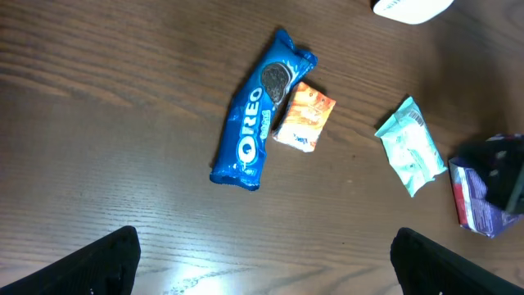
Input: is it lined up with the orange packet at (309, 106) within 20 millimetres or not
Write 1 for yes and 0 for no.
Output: 0
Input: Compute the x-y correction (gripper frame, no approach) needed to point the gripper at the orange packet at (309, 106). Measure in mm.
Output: To line the gripper up with the orange packet at (309, 106) in its own frame, it should move 54 millimetres right and 22 millimetres down.
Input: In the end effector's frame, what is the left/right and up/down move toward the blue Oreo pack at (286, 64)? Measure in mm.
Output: The gripper should go 26 millimetres right and 24 millimetres up.
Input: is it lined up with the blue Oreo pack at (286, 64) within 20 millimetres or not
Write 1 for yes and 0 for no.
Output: 0
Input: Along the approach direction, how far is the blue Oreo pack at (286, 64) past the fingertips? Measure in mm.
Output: Looks like 246 millimetres.
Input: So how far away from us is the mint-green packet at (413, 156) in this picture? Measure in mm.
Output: About 384 millimetres.
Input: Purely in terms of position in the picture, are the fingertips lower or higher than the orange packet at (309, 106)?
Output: In the picture, the fingertips appear lower than the orange packet at (309, 106).
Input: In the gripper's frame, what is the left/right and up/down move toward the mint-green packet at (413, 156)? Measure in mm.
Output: You'd move 217 millimetres right and 107 millimetres down.
